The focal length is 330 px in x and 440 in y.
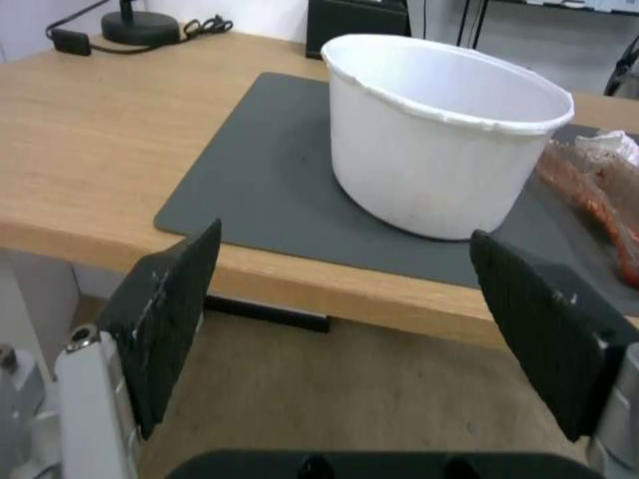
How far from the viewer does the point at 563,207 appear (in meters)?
0.352

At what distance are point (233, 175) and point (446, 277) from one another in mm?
214

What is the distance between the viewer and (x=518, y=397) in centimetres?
113.7

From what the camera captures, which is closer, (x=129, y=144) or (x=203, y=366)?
(x=129, y=144)

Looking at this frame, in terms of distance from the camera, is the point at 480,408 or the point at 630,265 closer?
the point at 630,265

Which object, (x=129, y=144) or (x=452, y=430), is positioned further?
(x=452, y=430)

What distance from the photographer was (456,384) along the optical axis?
3.720 ft

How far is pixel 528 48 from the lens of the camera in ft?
8.557

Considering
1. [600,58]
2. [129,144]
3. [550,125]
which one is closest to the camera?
[550,125]

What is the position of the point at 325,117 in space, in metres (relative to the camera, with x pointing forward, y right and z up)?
(0.459, 0.008, 0.130)

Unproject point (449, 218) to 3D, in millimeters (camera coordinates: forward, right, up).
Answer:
(277, 112, 13)

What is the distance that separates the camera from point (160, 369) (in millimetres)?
86

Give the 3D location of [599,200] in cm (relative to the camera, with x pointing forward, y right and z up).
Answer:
(31.0, 27.1, 2.8)

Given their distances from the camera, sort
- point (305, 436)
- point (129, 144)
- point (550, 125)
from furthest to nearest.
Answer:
point (305, 436) → point (129, 144) → point (550, 125)

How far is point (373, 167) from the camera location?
0.273 metres

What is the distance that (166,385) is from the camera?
0.290 feet

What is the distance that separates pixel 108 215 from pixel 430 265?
0.907ft

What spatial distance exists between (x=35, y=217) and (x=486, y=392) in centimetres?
126.3

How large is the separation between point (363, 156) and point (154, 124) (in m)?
0.275

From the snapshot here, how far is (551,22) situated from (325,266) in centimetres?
316.4

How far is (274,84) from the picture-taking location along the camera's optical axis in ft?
1.745

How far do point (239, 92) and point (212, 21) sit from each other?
333 mm

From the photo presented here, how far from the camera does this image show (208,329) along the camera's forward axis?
1.178 m
